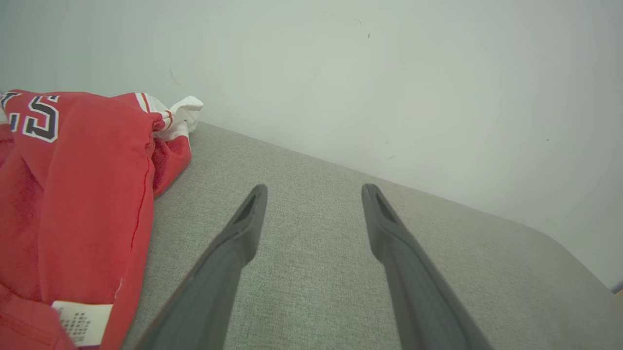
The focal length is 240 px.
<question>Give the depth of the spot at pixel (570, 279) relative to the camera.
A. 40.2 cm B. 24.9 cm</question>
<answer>A</answer>
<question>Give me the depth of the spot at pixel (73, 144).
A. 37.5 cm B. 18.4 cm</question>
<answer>B</answer>
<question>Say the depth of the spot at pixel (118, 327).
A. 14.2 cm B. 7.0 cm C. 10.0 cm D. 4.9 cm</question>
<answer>A</answer>
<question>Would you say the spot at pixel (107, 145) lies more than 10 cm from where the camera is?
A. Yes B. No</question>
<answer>A</answer>
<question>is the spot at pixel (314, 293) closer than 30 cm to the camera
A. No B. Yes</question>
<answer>B</answer>
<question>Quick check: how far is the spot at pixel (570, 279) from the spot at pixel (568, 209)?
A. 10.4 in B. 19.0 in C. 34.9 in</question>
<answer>B</answer>
